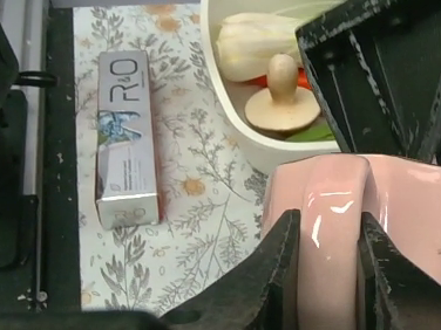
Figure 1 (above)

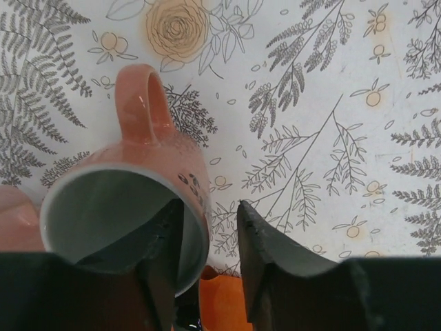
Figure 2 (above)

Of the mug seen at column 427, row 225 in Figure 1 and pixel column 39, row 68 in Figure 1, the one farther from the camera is pixel column 39, row 68 in Figure 1.
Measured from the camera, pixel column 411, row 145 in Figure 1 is 176 millimetres away.
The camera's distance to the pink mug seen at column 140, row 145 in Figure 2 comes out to 128 millimetres.
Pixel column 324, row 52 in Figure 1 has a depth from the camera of 195 millimetres.
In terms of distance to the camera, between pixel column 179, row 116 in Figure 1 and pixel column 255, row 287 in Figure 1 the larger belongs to pixel column 179, row 116 in Figure 1.
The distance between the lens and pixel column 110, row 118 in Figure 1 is 491 millimetres.
